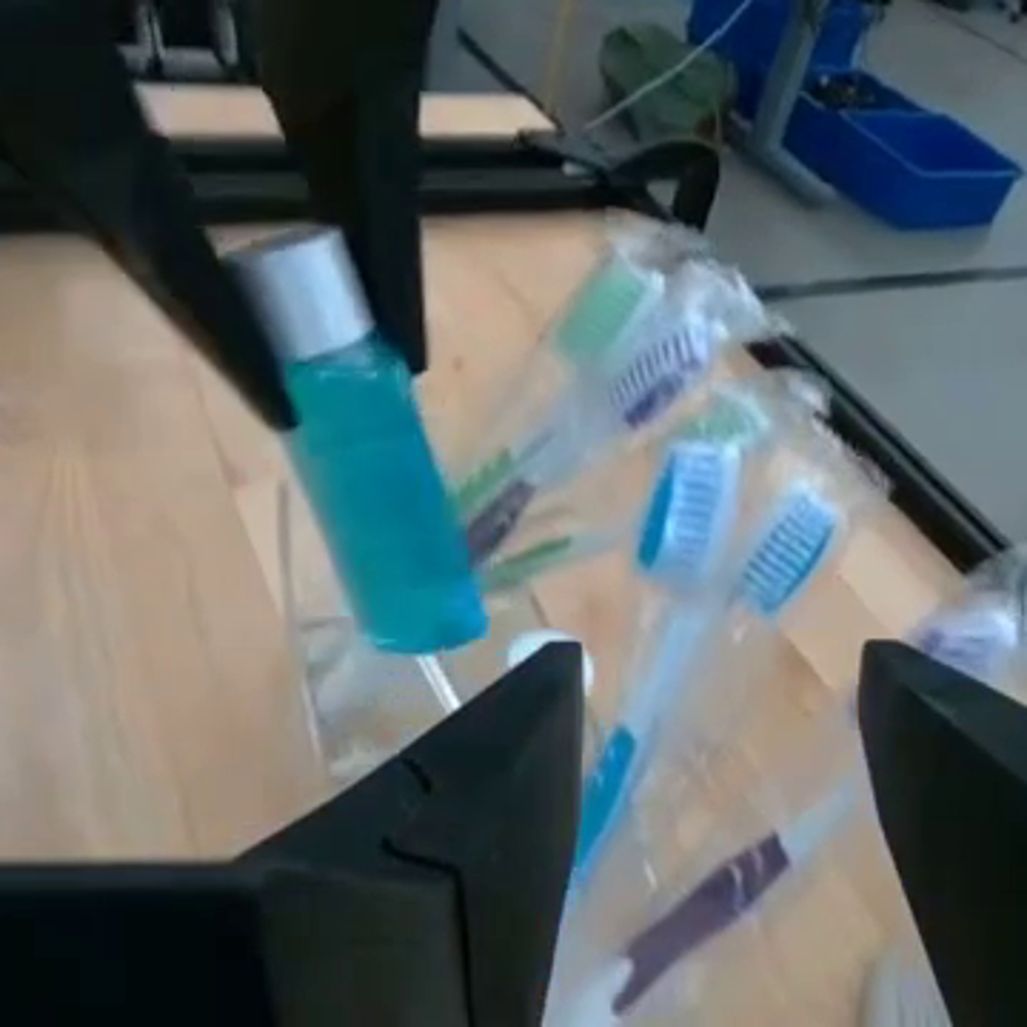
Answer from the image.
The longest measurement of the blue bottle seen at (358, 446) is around 8.9 cm.
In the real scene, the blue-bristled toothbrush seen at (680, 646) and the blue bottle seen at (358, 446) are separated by 8.5 cm, point to point.
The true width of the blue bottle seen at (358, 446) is 2.6 cm.
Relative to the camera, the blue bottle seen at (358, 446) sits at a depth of 17.7 cm.
